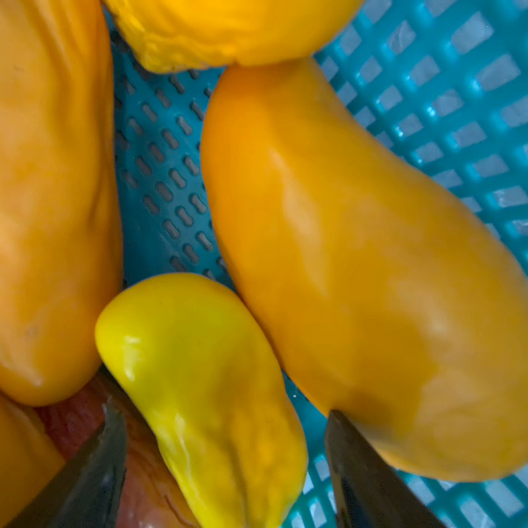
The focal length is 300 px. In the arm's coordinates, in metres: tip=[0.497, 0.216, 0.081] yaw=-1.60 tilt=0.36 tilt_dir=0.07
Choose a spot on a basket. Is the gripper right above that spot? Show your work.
Basket: pixel (506, 94)
Going straight down, the gripper lands at: (228, 426)
Gap right in the picture ≈ 0.066 m
Gap up in the picture ≈ 0.090 m
Picture right, in the arm's axes = (cos(yaw), sin(yaw)) = (cos(-1.60), sin(-1.60)) = (-0.029, -1.000)
Picture up, in the arm's axes = (-sin(yaw), cos(yaw)) = (1.000, -0.029)
Move = gap right × picture right + gap up × picture up = 0.066 × (-0.029, -1.000) + 0.090 × (1.000, -0.029) = (0.088, -0.069) m
Goal = tip + move = (0.497, 0.216) + (0.088, -0.069) = (0.585, 0.147) m
Length of the move = √(0.088² + (-0.069)²) = 0.112 m
Lined up (within 0.02 m)? 0.112 ≥ 0.02, so no
